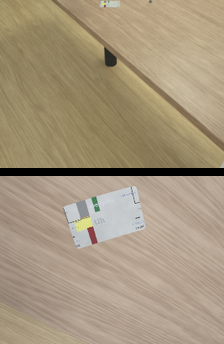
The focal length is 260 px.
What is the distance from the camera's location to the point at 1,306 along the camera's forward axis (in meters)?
1.12

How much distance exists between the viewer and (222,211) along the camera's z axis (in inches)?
12.26

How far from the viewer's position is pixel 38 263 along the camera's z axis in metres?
0.30

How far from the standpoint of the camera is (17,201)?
0.27 metres

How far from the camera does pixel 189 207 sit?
0.30 m

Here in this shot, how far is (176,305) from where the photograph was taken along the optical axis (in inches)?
14.20

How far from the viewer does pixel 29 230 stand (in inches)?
11.33

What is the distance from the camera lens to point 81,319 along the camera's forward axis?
347 mm
